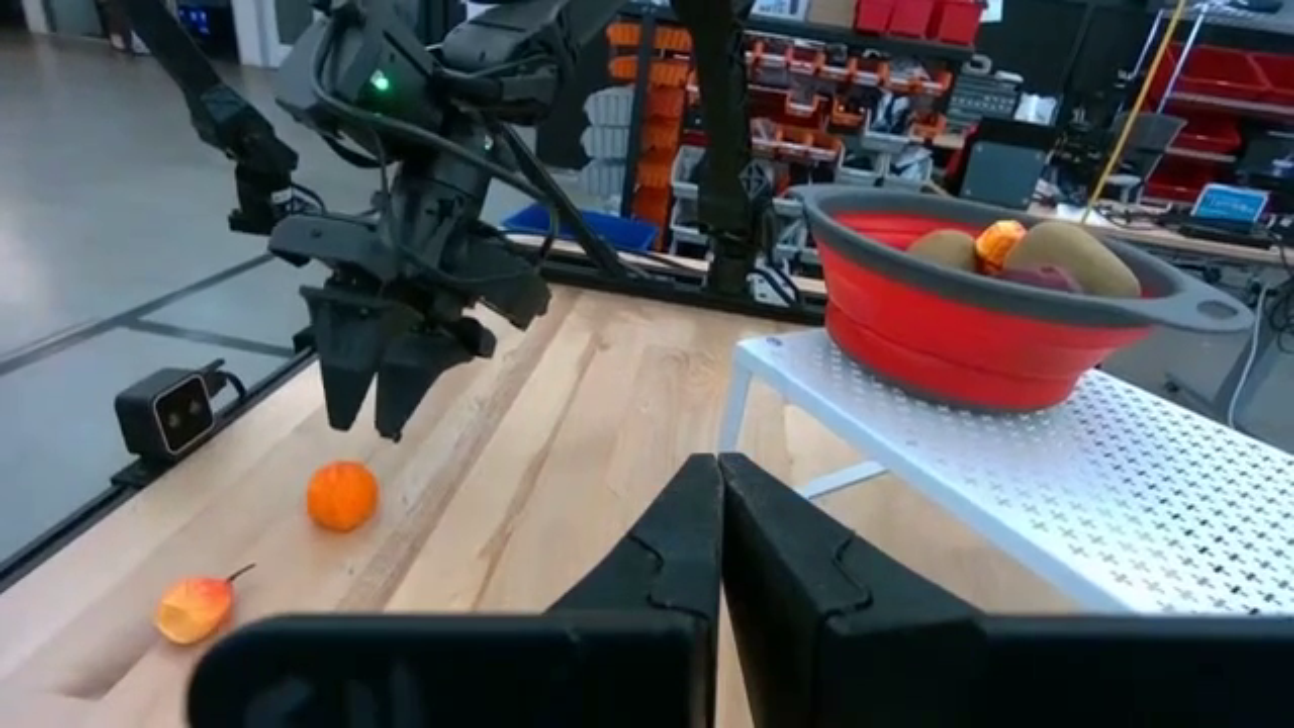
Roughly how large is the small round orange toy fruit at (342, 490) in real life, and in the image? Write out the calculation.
Physical size ≈ 4.2 cm
Edge pixels: (342, 462), (342, 530)
Size in the image = 530 - 462 = 68 px
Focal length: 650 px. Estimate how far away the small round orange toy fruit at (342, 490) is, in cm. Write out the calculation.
Distance = focal length * physical size / size in the image = 650 * 4.2 / 68 = 40.1 cm
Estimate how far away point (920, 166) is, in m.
2.184
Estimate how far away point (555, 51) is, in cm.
42.2
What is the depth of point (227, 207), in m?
3.342
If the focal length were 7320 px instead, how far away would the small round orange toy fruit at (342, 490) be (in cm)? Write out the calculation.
Distance = focal length * physical size / size in the image = 7320 * 4.2 / 68 = 452.1 cm
